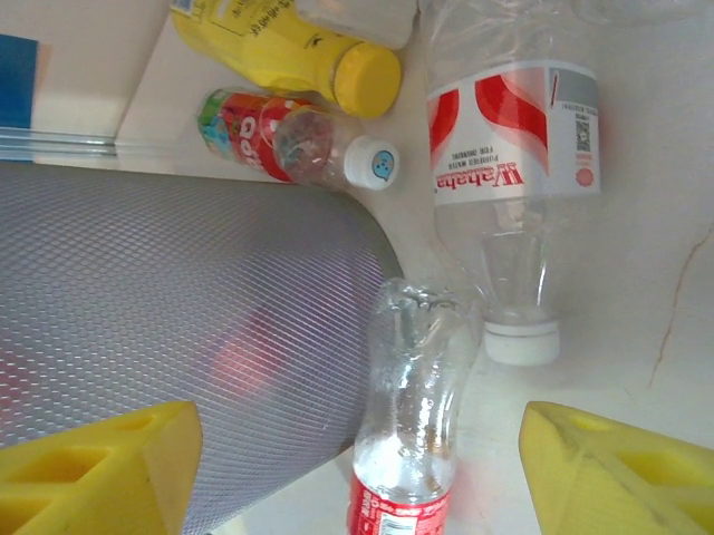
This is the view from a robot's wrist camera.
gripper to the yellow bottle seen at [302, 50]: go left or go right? Left.
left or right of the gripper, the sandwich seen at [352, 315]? Can't see any sandwich.
